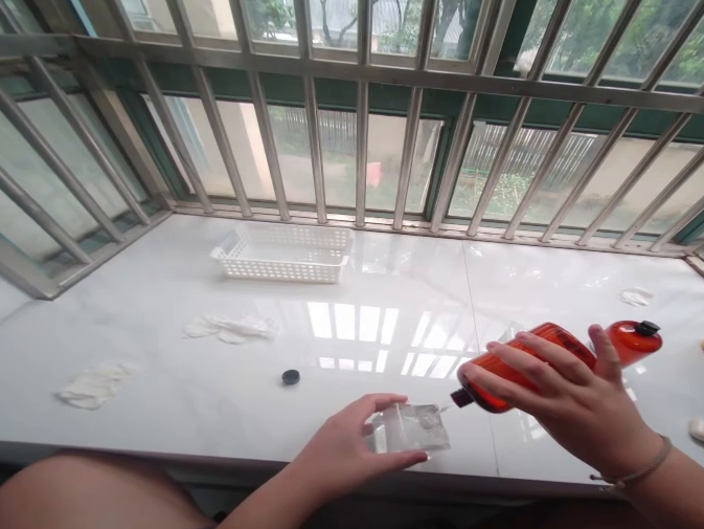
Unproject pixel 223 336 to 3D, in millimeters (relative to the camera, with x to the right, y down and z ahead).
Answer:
(-215, 167, 577)

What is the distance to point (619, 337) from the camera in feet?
1.39

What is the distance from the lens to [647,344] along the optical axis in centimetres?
40.7

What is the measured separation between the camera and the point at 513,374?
26.7cm

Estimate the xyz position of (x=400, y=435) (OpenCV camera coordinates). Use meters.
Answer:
(0.055, 0.255, 0.337)

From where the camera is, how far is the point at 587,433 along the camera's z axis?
0.23 metres

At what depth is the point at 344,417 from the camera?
0.35 m

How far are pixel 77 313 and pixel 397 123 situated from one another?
194.33 inches

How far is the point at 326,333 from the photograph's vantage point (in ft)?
4.66

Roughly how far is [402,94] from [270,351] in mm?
673

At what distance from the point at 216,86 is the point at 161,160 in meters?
0.32

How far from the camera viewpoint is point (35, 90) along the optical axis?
637 mm

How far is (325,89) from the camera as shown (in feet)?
2.17

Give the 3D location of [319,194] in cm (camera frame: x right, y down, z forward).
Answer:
(-7.0, -21.6, 81.2)

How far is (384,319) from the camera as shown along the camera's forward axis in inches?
51.11
